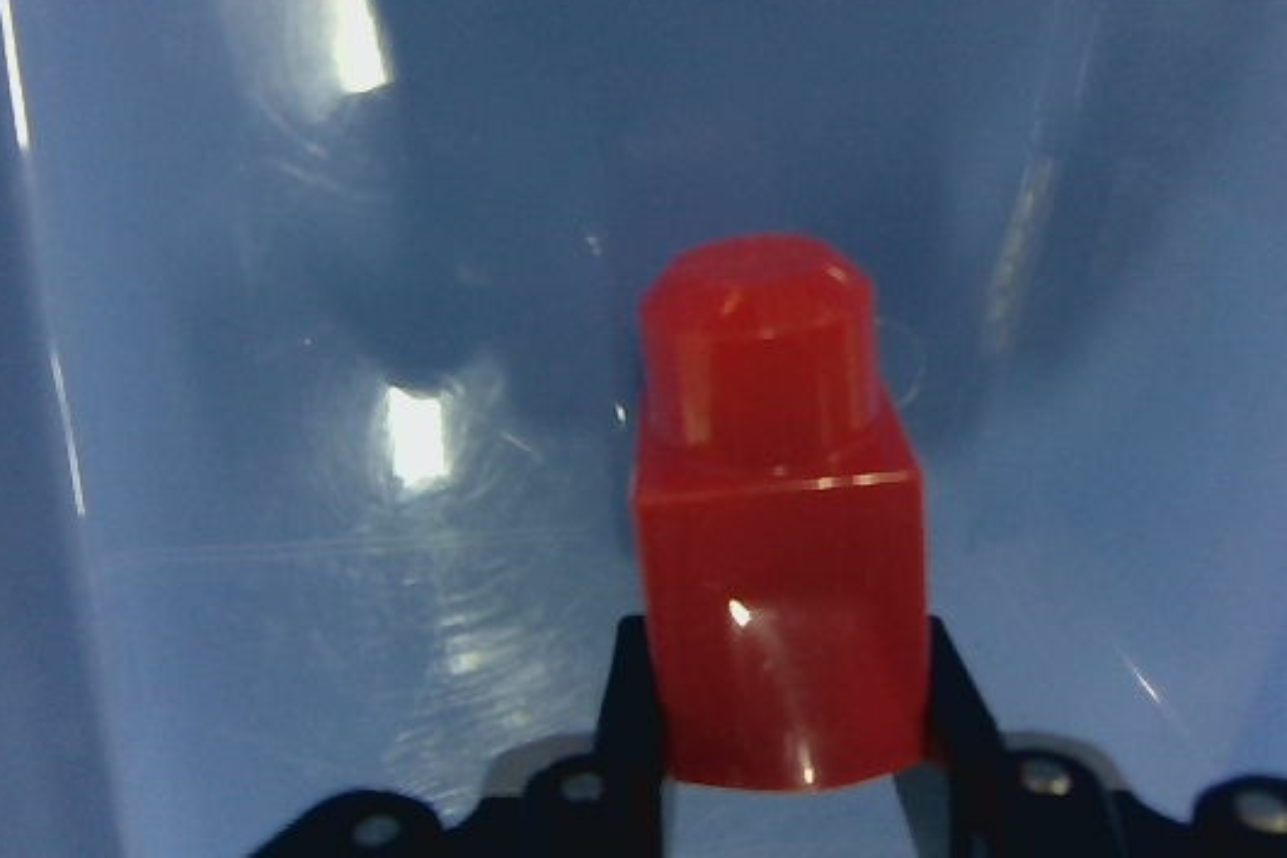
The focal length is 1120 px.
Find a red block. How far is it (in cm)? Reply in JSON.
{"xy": [781, 534], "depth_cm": 12.7}
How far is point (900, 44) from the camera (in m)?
0.145
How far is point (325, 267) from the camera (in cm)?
14.4
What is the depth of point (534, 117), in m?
0.140
